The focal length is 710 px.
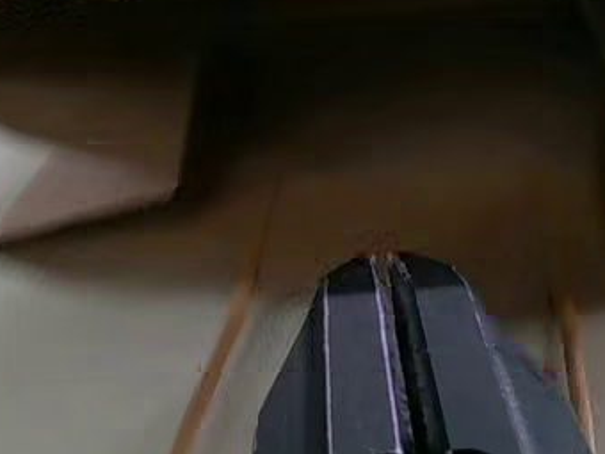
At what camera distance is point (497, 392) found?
2.53 inches

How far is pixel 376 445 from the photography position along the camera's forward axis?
6.1cm

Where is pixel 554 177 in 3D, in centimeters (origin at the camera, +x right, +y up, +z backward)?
(5.6, 1.1, -15.4)

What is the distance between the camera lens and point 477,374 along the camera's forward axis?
66 millimetres

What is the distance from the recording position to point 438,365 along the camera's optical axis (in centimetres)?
6.6

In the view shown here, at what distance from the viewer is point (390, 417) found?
6.3 cm

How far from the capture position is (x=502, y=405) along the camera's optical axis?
6.3cm

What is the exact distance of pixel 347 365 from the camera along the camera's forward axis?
0.225 ft

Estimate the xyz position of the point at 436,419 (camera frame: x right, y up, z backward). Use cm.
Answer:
(1.2, -1.7, -6.2)

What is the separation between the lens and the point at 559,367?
0.436 feet

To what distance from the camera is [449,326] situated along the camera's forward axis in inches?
2.80
